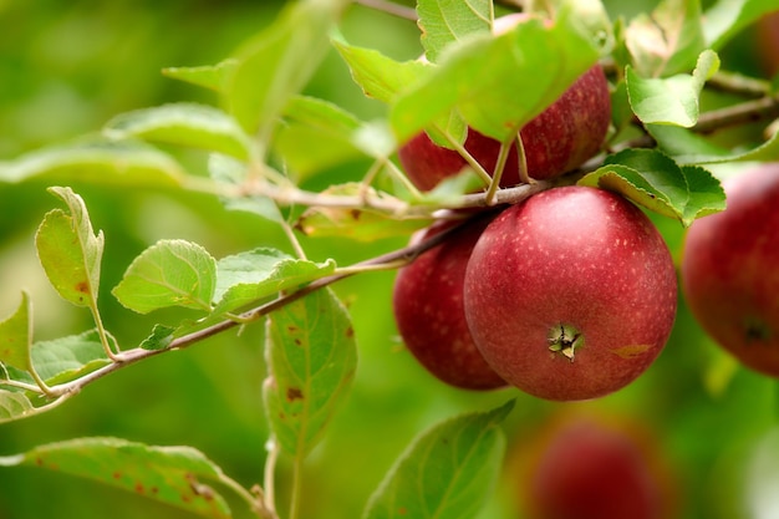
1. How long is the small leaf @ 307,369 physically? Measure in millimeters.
It measures roughly 65 millimeters.
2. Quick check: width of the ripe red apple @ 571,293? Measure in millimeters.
It measures about 73 millimeters.
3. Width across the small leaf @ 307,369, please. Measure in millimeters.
Best guess: 34 millimeters.
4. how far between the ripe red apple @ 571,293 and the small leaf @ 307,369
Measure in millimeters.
Somewhere around 130 millimeters.
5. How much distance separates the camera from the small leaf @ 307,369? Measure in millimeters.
It's roughly 575 millimeters from the lens.
